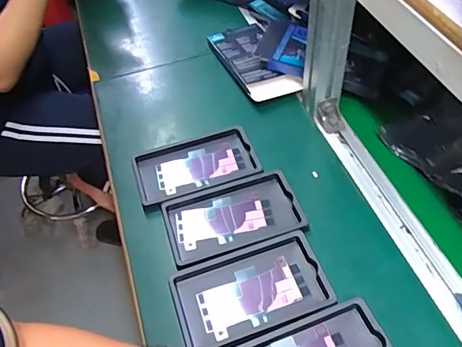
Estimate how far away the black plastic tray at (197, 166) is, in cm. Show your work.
Endpoints: (136, 182), (252, 147)
Actual size: about 16.1 cm
Size in pixels = sqrt((252 - 136)^2 + (182 - 147)^2) = 121 px
Focal length: about 440 px
Depth = focal length * actual size / size in pixels = 440 * 16.1 / 121 = 58.5 cm
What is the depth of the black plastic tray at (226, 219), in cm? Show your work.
Endpoints: (168, 238), (295, 197)
Actual size: about 16.1 cm
Size in pixels = sqrt((295 - 168)^2 + (238 - 197)^2) = 133 px
Depth = focal length * actual size / size in pixels = 440 * 16.1 / 133 = 53.3 cm
